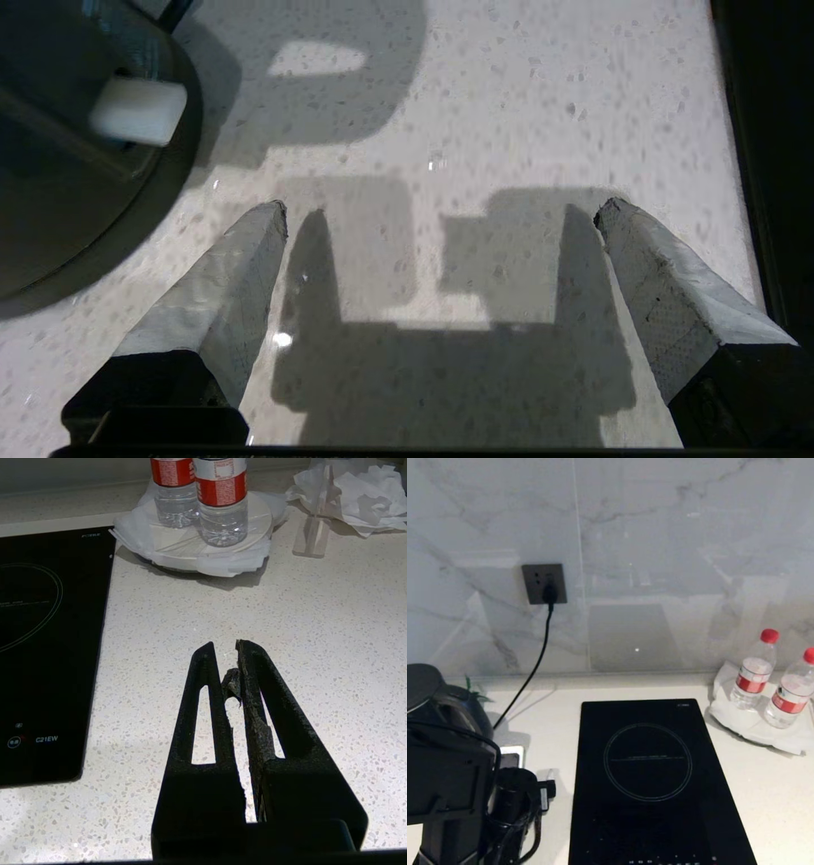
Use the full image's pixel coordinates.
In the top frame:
Q1. Depth of the counter at (509, 95) from the viewer? No need to be exact.
A1. about 7 inches

Q2. Estimate the distance between the camera and point (69, 341). No need to be exact.
A2. about 6 inches

Q3. Tell me the distance from the viewpoint to point (288, 142). No need to be exact.
A3. about 7 inches

